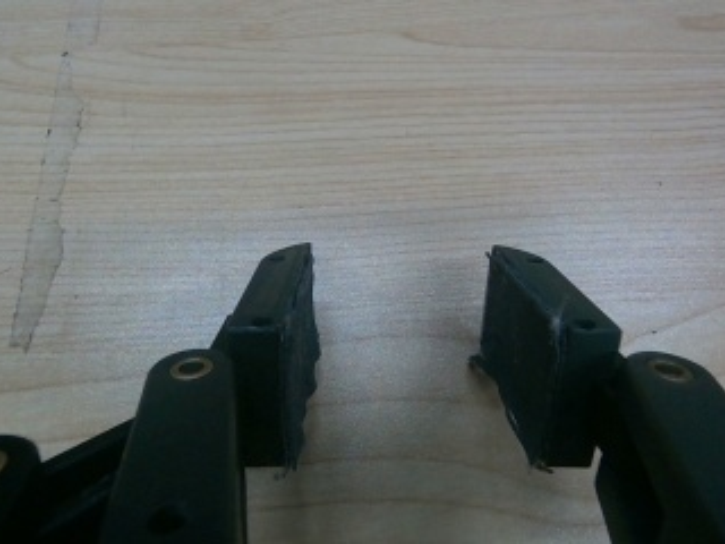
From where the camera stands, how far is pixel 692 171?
13.3 centimetres

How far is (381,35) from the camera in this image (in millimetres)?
155

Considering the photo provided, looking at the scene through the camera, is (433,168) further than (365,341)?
Yes

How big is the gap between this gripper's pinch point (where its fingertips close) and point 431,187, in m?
0.035

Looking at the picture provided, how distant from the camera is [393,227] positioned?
0.124 meters

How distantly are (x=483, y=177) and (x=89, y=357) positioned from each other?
10.5 cm

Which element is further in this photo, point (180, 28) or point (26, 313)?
point (180, 28)

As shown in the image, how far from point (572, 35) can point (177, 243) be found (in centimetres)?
13.5

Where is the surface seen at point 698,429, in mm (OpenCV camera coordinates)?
(39, 18, 57)

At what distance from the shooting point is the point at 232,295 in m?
0.115

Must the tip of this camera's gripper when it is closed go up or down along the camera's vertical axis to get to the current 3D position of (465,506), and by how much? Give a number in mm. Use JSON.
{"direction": "down", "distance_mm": 38}

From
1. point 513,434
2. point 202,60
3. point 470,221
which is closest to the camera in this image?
point 513,434

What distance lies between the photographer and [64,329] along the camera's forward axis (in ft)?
0.365

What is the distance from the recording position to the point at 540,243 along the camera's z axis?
0.122 meters

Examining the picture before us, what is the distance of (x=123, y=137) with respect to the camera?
0.136 m

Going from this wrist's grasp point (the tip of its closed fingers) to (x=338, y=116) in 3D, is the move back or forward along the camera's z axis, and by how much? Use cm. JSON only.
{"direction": "forward", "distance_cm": 2.6}

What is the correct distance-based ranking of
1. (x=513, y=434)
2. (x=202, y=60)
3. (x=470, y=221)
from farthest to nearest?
(x=202, y=60), (x=470, y=221), (x=513, y=434)

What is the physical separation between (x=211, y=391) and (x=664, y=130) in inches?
5.52

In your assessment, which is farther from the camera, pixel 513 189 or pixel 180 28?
pixel 180 28

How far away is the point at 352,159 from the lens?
13.3 centimetres

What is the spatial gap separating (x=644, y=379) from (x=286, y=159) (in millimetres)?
100

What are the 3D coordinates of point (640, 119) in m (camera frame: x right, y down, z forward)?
(0.079, -0.044, 0.141)

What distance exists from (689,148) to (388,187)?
85 millimetres

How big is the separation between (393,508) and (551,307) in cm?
5.2

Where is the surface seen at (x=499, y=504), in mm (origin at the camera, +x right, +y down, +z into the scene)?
(27, 46, 97)

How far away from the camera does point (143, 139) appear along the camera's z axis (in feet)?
0.445

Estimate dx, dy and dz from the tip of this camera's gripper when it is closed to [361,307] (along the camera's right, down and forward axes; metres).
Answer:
(-0.008, 0.001, 0.001)
